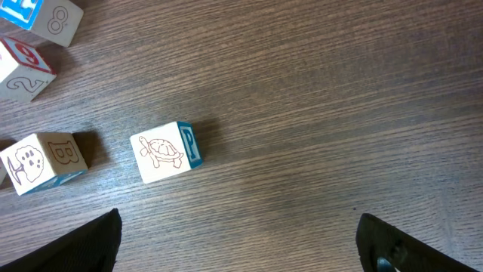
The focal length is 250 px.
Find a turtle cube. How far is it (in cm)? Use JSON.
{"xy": [164, 146], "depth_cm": 14.2}
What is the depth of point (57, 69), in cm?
18.1
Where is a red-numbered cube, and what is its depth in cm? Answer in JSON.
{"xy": [27, 74], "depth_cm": 16.2}
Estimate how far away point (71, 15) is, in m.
0.170
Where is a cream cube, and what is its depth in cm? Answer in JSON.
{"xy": [49, 17], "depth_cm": 15.8}
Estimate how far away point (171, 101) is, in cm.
17.3
